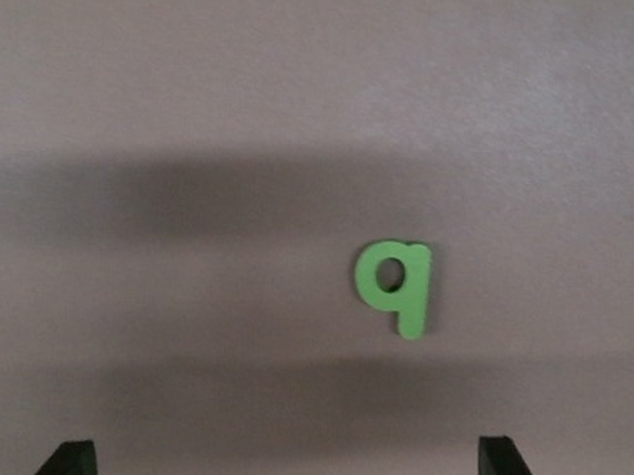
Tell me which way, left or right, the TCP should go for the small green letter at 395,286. right
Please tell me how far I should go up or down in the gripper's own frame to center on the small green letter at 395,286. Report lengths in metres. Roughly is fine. 0.03 up
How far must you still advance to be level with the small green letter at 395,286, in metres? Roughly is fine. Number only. 0.06
